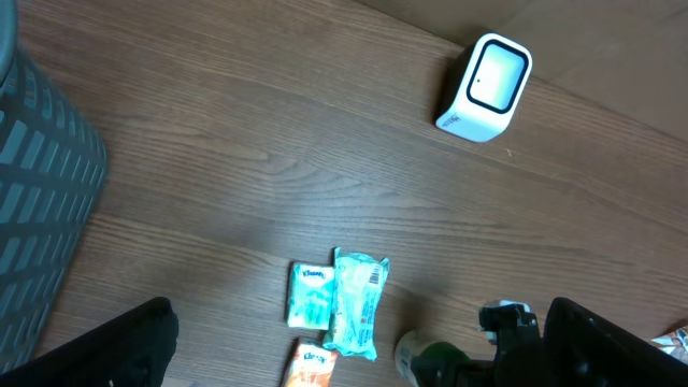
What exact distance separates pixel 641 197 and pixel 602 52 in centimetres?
29.0

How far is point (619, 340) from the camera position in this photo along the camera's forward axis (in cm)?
6.6

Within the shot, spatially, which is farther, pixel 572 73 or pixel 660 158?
pixel 660 158

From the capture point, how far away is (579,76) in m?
0.55

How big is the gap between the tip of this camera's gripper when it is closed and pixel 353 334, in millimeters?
355

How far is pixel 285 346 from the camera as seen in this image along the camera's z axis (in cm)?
43.2

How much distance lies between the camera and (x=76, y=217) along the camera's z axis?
34.8 cm

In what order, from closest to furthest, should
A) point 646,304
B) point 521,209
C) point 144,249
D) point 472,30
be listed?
1. point 144,249
2. point 472,30
3. point 521,209
4. point 646,304

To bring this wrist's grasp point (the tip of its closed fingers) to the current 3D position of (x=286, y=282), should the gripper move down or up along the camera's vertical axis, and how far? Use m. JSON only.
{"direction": "down", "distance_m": 0.077}

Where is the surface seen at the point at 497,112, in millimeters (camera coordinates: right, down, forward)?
(205, -111, 470)

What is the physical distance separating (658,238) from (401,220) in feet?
1.62

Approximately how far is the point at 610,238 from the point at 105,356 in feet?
2.35

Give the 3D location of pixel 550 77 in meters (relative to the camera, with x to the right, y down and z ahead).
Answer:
(0.336, -0.190, 0.566)

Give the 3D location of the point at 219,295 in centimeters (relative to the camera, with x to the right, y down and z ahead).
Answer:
(-15.1, 12.1, 41.8)

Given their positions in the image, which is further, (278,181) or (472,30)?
(472,30)

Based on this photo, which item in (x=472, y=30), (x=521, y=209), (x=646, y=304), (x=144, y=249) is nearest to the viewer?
(x=144, y=249)

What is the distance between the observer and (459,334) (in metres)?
0.49

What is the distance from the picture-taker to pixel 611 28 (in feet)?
1.46

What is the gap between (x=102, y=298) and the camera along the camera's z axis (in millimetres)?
387

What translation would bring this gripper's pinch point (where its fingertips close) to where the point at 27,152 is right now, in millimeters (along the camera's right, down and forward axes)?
(-205, -61, 129)

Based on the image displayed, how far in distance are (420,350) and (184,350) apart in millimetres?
276

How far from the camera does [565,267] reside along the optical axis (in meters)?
0.56

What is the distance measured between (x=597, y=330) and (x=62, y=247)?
0.42m

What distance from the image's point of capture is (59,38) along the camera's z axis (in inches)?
15.78

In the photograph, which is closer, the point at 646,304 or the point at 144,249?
the point at 144,249

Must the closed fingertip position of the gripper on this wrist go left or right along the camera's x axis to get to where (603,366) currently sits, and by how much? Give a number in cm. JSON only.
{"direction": "right", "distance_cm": 4.9}

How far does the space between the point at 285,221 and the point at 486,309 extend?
252 mm
